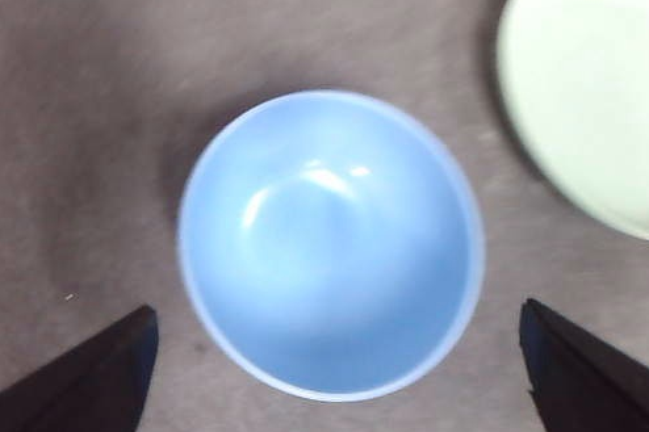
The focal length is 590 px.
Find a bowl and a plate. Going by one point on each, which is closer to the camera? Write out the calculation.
Bowl: pixel (331, 242), depth ≈ 30.8 cm
Plate: pixel (632, 88), depth ≈ 39.9 cm
Depths: 30.8 < 39.9
Closer to the camera: bowl
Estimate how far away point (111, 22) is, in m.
0.312
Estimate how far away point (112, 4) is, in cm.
31.5
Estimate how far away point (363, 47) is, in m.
0.353
